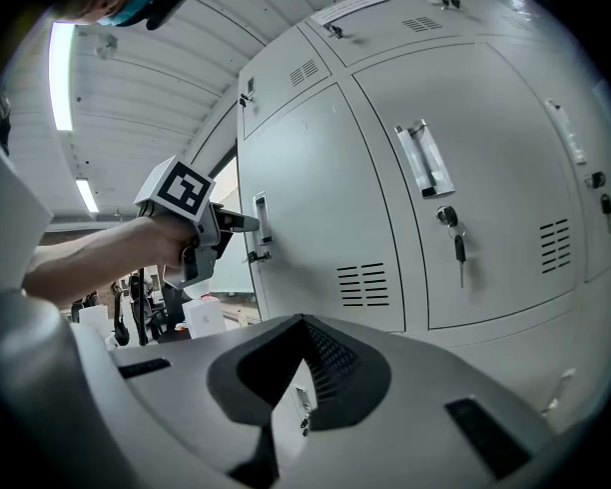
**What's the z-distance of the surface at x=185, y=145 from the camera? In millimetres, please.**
1632 mm or so.

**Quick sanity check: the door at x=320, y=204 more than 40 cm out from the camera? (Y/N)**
N

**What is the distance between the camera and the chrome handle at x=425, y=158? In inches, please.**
I'd say 5.7 in.

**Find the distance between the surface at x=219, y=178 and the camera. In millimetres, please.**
About 2009 mm.

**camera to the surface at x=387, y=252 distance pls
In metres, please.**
That's 0.181 m.

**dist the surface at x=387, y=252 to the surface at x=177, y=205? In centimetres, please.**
It comes to 26.2 cm.

